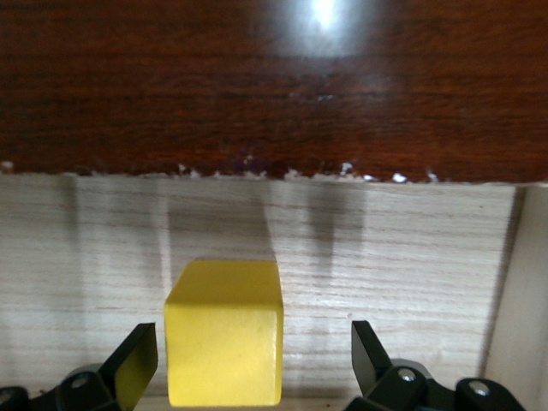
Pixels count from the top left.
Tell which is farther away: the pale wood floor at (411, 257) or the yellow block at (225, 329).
the pale wood floor
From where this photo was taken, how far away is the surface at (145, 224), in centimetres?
17.3cm
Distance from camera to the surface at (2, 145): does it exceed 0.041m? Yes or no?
yes
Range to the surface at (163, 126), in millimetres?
82mm
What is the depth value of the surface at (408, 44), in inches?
3.2in
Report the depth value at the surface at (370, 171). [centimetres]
8.6cm
